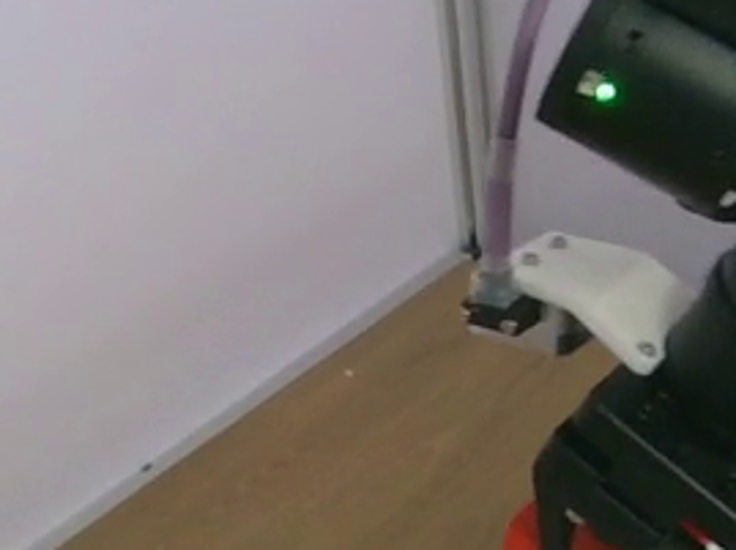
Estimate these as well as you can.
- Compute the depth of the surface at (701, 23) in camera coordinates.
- Somewhere near 29.0 centimetres.
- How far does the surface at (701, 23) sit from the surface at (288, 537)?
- It comes to 42.7 centimetres.
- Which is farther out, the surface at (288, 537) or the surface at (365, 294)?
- The surface at (365, 294) lies farther out.
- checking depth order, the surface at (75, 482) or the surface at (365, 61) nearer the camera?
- It looks like the surface at (75, 482) is nearer.
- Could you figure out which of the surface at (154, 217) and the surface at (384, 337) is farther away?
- I'd go with the surface at (384, 337).
